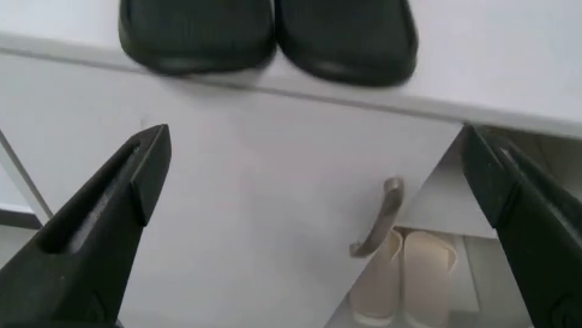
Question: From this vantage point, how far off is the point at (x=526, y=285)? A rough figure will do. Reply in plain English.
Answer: I'd say 92 millimetres.

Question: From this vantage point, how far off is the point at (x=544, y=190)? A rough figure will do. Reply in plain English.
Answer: I'd say 91 millimetres.

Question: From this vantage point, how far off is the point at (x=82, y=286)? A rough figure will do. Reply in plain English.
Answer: I'd say 74 millimetres.

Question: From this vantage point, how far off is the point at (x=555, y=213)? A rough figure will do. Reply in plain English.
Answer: I'd say 86 millimetres.

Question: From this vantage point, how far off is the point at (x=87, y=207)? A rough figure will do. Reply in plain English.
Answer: I'd say 88 millimetres.

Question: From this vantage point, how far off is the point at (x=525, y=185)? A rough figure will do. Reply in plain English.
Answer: I'd say 92 millimetres.

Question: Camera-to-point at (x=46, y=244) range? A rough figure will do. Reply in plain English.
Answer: Estimated at 78 millimetres.

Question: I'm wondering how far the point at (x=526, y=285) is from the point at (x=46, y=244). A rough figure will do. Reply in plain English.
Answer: Somewhere around 106 millimetres.

